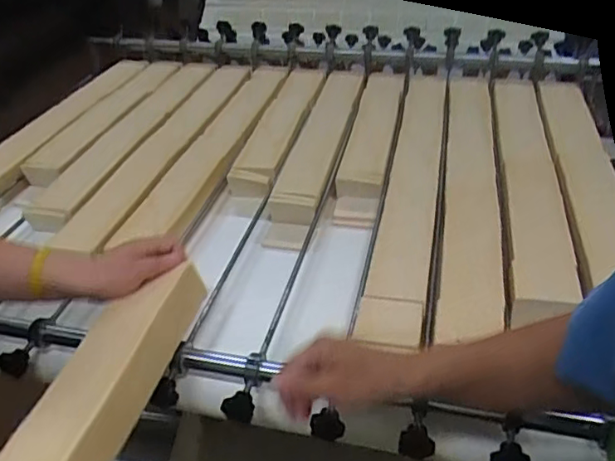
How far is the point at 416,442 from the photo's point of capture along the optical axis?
1.884 ft

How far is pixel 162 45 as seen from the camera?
59.22 inches

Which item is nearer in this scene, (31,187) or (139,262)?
(139,262)

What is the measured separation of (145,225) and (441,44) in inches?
40.09

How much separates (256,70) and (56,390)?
1.045 meters

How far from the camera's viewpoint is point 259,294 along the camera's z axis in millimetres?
909

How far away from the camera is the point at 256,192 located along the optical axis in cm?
99.9

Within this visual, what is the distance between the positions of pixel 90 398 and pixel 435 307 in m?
0.404

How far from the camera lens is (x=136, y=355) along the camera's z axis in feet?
1.905

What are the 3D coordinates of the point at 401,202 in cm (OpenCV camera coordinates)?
(14.2, -4.2, 86.3)

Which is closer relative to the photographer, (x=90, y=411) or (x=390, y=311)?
(x=90, y=411)

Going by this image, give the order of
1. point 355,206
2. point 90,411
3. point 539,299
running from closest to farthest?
point 90,411 → point 539,299 → point 355,206

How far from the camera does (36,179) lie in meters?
1.016

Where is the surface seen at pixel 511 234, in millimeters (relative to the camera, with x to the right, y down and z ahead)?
(287, 5, 799)

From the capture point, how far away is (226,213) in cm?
98.4

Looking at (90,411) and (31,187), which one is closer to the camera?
(90,411)

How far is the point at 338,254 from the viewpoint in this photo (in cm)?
89.1

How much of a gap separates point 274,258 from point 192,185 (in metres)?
0.257

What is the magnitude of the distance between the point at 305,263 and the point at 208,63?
85.1 centimetres

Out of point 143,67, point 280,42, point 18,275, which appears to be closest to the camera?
point 18,275

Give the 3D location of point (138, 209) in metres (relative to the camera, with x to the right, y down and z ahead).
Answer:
(-0.280, -0.035, 0.940)

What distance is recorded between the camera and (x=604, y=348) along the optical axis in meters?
0.422

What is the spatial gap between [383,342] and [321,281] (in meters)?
0.217
